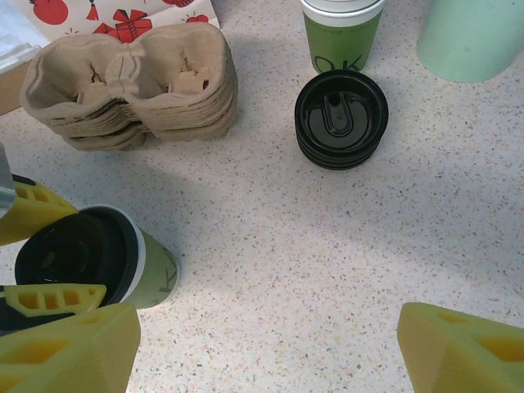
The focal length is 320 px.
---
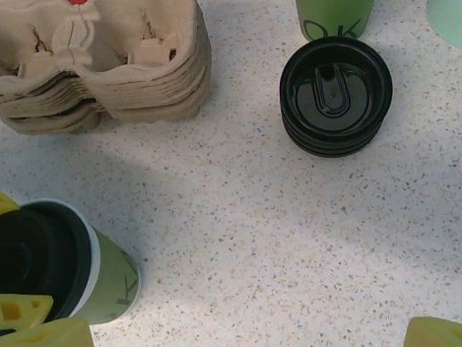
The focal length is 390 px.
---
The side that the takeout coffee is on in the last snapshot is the left.
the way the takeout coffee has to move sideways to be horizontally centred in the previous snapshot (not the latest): right.
